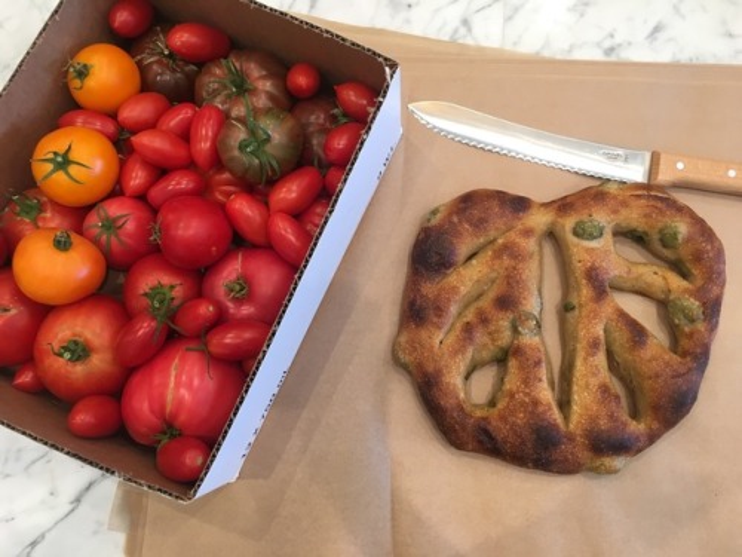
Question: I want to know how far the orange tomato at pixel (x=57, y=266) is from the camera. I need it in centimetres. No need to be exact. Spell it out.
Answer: seventy-seven centimetres

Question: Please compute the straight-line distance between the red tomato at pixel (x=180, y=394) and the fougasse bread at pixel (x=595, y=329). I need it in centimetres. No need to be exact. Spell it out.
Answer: thirty-one centimetres

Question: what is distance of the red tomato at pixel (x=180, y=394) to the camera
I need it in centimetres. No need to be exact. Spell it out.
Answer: seventy-five centimetres

